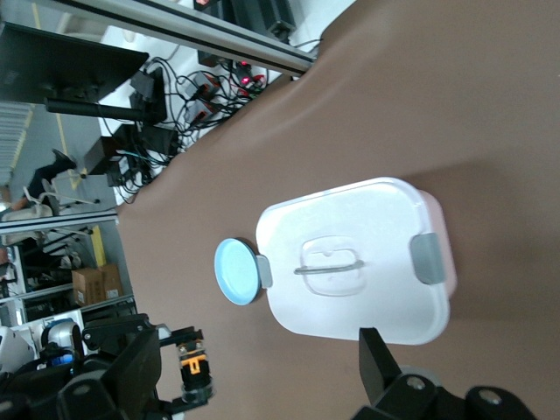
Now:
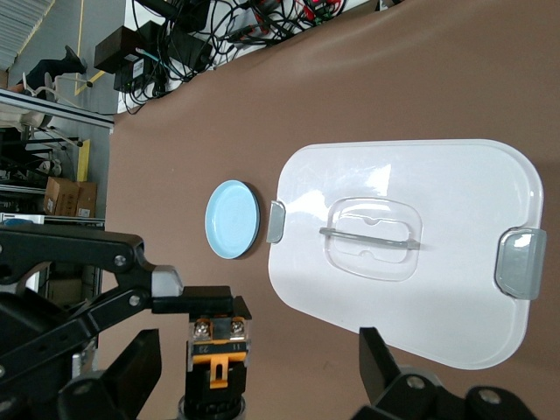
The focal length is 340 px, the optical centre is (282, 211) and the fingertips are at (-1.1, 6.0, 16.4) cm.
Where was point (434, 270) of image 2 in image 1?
[378, 279]
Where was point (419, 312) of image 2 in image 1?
[378, 312]
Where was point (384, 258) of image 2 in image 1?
[345, 279]
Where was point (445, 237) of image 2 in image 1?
[377, 253]
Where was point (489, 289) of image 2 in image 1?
[414, 282]
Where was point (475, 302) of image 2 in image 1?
[409, 294]
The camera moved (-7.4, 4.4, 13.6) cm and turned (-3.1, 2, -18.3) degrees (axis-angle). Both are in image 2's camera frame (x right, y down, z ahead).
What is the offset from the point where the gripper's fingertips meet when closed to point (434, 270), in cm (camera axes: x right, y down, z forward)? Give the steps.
In image 1: (378, 279)
Lens distortion: small
With the camera's turn undone = (378, 279) rotated by (3.1, -2, 18.3) degrees = (342, 284)
Shift in x = 342 − 434 = -92 px
Pixels from centre = 342 − 282 = 60 px
Depth = (focal length × move right − pixels from centre × move ahead) ÷ shift = (340 × (-7.4) − 60 × 13.6) ÷ (-92) = (-2516 − 816) ÷ (-92) = -3332 ÷ (-92) = 36.2 cm
Right of the camera ≈ 16.4 cm
Down from the camera ≈ 6.4 cm
Offset = (right, down, depth) − fingertips = (16.4, 6.4, 36.2) − (-1.1, 6.0, 16.4) = (17.5, 0.4, 19.8) cm
Would closing now pinch that exact spot? no
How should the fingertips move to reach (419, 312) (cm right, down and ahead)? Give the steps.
In image 1: (378, 312)
Lens distortion: small
With the camera's turn undone = (378, 312) rotated by (3.1, -2, 18.3) degrees = (331, 314)
Shift in x = 331 − 419 = -88 px
Pixels from centre = 331 − 282 = 49 px
Depth = (focal length × move right − pixels from centre × move ahead) ÷ shift = (340 × (-7.4) − 49 × 13.6) ÷ (-88) = (-2516 − 666.4) ÷ (-88) = -3182.4 ÷ (-88) = 36.2 cm
Right of the camera ≈ 14.8 cm
Down from the camera ≈ 10.9 cm
Offset = (right, down, depth) − fingertips = (14.8, 10.9, 36.2) − (-1.1, 6.0, 16.4) = (15.9, 4.9, 19.8) cm
Would closing now pinch that exact spot? no
